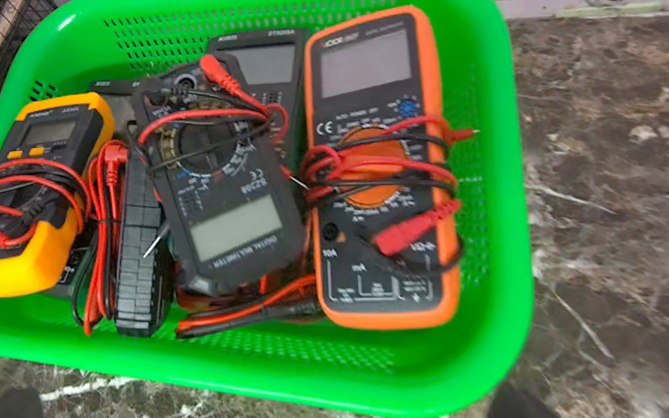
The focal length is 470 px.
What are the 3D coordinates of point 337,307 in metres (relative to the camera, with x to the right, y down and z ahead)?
(-0.001, 0.049, 0.269)

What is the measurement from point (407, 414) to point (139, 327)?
6.16 inches

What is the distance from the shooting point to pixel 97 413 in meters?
0.359

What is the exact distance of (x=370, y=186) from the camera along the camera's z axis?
0.866 feet

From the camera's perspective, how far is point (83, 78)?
1.272 feet

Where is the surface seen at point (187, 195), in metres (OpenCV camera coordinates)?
(-0.078, -0.007, 0.239)

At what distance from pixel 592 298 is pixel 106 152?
328 millimetres

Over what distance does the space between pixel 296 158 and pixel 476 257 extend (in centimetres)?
11.8

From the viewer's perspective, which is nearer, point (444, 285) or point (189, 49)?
point (444, 285)

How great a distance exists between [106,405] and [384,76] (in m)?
0.308

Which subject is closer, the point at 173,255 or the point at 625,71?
the point at 173,255

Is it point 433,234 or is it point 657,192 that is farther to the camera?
point 657,192

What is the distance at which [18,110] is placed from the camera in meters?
0.335

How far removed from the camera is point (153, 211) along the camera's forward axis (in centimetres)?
27.7

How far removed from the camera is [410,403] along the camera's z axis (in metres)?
0.248

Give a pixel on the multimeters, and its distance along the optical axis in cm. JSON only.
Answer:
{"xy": [229, 199], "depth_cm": 24.2}

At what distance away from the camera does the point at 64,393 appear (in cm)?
36.6

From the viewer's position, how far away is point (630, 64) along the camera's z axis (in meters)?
0.390
